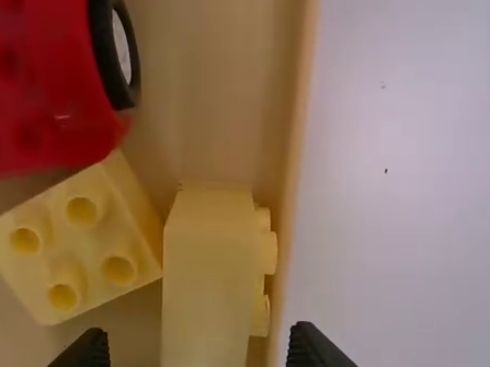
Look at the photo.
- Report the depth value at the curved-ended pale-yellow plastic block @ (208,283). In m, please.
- Close to 0.092 meters.
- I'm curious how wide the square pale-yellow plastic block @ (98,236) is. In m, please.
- Somewhere near 0.042 meters.
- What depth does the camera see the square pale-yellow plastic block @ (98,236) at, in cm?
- I'd say 10.4 centimeters.
